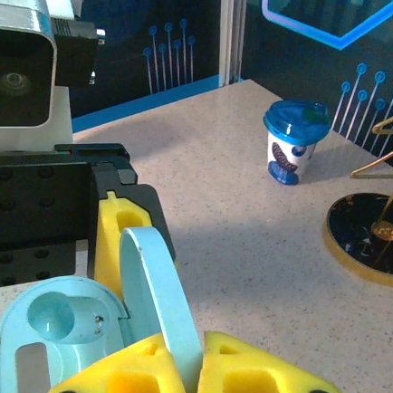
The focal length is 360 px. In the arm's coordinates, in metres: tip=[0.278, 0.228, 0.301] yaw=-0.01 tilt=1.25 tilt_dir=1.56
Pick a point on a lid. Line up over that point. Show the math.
Lid: pixel (158, 299)
Spot straight below the gripper: (192, 352)
Error right in the image ≈ -0.008 m
Error up in the image ≈ 0.005 m
Image right, in the arm's axes = (cos(yaw), sin(yaw)) = (cos(-0.01), sin(-0.01)) = (1.000, -0.010)
Image up, in the arm's axes = (-sin(yaw), cos(yaw)) = (0.010, 1.000)
Move = error right × image right + error up × image up = -0.008 × (1.000, -0.010) + 0.005 × (0.010, 1.000) = (-0.008, 0.005) m
Goal = tip + move = (0.278, 0.228) + (-0.008, 0.005) = (0.270, 0.233) m
Length of the move = √((-0.008)² + 0.005²) = 0.009 m
Lined up before moving (within 0.02 m)? 0.009 < 0.02, so yes
